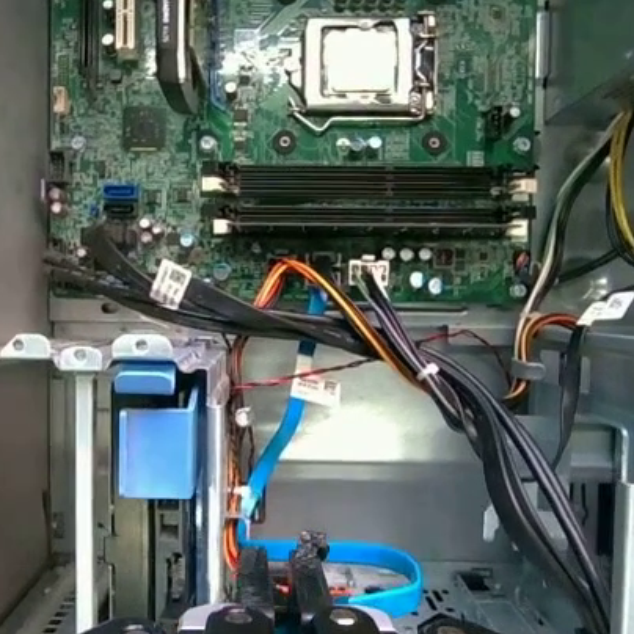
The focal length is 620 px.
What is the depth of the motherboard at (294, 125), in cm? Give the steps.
Physical span: about 24.1 cm
Endpoints: (52, 125), (534, 125)
Span in the image = 534 - 52 = 482 px
Distance = focal length * physical span / span in the image = 620 * 24.1 / 482 = 31.0 cm
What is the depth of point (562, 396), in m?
0.247
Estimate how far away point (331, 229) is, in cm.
29.9
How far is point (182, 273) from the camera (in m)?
0.241
